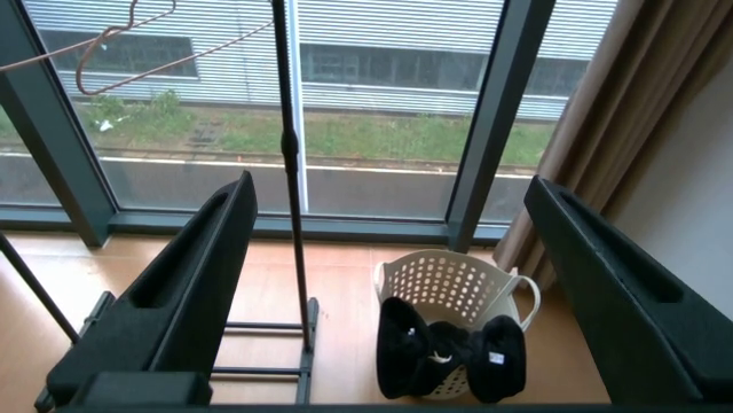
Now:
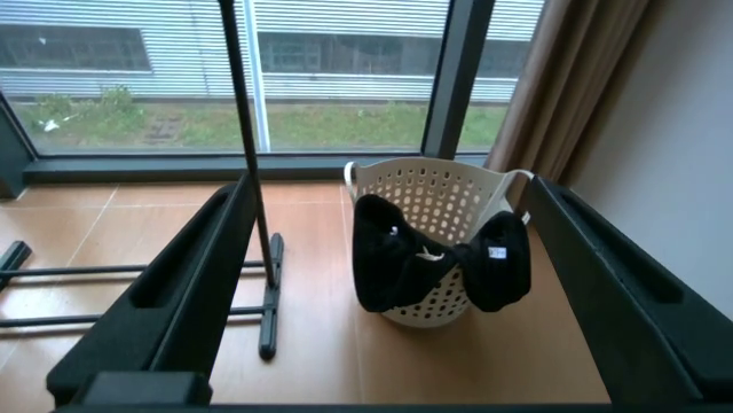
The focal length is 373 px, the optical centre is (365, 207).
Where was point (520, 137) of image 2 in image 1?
[555, 169]
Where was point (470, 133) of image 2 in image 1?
[506, 149]
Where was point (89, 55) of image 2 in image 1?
[139, 62]
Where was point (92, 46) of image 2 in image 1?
[141, 54]
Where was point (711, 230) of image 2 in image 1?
out of view
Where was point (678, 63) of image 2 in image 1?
out of view
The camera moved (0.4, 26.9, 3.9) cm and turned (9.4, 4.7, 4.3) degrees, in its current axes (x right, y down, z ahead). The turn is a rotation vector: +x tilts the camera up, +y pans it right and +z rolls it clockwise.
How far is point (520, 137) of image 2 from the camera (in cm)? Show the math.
Same point in image 1: (555, 169)
Lens distortion: small
Without the rotation = (555, 169) rotated by (-9.4, -4.7, -4.3) degrees = (516, 218)
Shift in y = 218 - 137 = 81 px
Pixels from centre = 218 - 207 = 11 px
Depth = (focal length * move down - pixels from centre * move ahead) / shift = (373 * 26.9 - 11 * 3.9) / 81 = (10033.7 - 42.9) / 81 = 9990.8 / 81 = 123.3 cm
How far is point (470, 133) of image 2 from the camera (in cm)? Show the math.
Same point in image 1: (506, 149)
Lens distortion: small
Without the rotation = (506, 149) rotated by (-9.4, -4.7, -4.3) degrees = (468, 202)
Shift in y = 202 - 133 = 69 px
Pixels from centre = 202 - 207 = -5 px
Depth = (focal length * move down - pixels from centre * move ahead) / shift = (373 * 26.9 - (-5) * 3.9) / 69 = (10033.7 - (-19.5)) / 69 = 10053.2 / 69 = 145.7 cm
